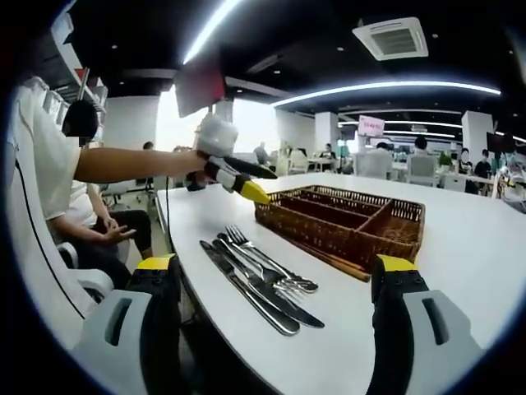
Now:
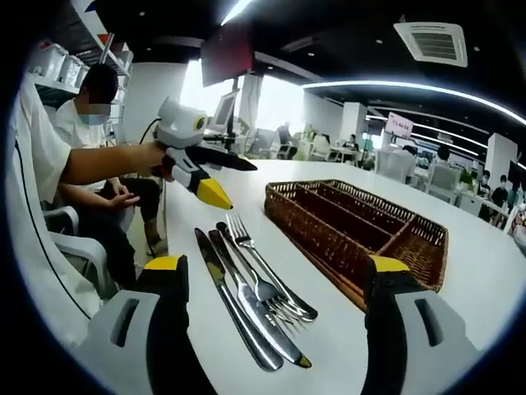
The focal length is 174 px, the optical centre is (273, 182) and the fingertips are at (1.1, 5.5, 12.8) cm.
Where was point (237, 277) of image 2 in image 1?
[244, 270]
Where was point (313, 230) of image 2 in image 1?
[301, 226]
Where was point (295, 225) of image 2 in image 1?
[285, 225]
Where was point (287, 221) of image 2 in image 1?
[277, 224]
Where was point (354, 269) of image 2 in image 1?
[341, 249]
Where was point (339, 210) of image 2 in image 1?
[321, 207]
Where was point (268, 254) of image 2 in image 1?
[266, 249]
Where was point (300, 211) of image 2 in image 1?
[288, 213]
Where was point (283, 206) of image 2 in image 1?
[272, 212]
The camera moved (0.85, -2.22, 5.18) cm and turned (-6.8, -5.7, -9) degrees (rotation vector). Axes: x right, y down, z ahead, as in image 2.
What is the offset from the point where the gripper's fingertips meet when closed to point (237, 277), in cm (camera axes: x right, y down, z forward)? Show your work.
Same point in image 1: (244, 270)
Lens distortion: too large to triangulate
Depth ~ 17.4 cm
Right of the camera ~ -4.1 cm
Down from the camera ~ 10.8 cm
Offset = (right, down, depth) - fingertips = (-4.1, 10.8, 17.4) - (1.1, 5.5, 12.8) = (-5.2, 5.3, 4.6) cm
Would the fingertips close on that exact spot? no
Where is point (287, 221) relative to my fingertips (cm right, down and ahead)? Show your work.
Same point in image 1: (277, 224)
Lens distortion: small
Without the rotation = (277, 224) rotated by (6.8, 5.7, 9) degrees = (289, 204)
Parallax in y = 204 - 221 = -17 px
Pixels from centre = 204 - 182 = 22 px
Depth = (focal length * move down - pixels from centre * move ahead) / parallax = (174 * (-2.22) - 22 * 5.18) / (-17) = (-386.28 - 113.96) / (-17) = -500.24 / (-17) = 29.4 cm
Right of the camera = (x - centre x) * depth / focal length = (287 - 273) * 29.4 / 174 = 2.4 cm
Down from the camera = (y - centre y) * depth / focal length = (221 - 182) * 29.4 / 174 = 6.6 cm
Offset = (right, down, depth) - fingertips = (2.4, 6.6, 29.4) - (1.1, 5.5, 12.8) = (1.3, 1.1, 16.6) cm
Would the fingertips close on that exact spot? no
